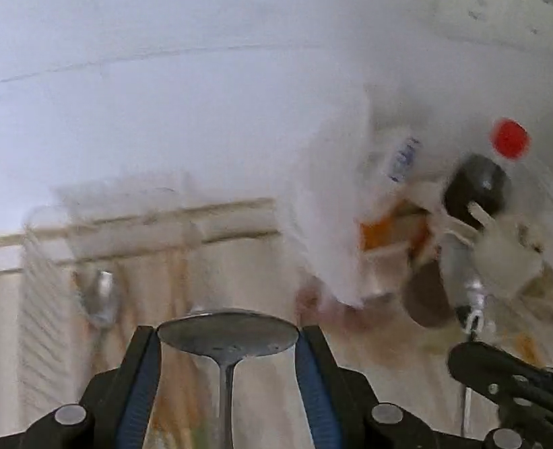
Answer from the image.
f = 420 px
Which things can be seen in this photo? Gripper fingers, metal utensils, a clear bin, a white plastic bag, bottles and a pale wall
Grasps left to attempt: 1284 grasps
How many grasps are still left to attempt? 1284 grasps
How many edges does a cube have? 12 edges
What's the camera depth reading for pixel (327,328)? approx. 393 mm
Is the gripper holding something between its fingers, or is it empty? The gripper is holding a metal utensil between its two fingers.
Estimate the camera's range to the red-capped bottle at (503,176). approx. 328 mm
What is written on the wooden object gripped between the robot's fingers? It's metal, not wooden, and no writing is visible on it.
Determine whether pixel (396,366) or pixel (155,441) is closer to the camera. pixel (155,441)
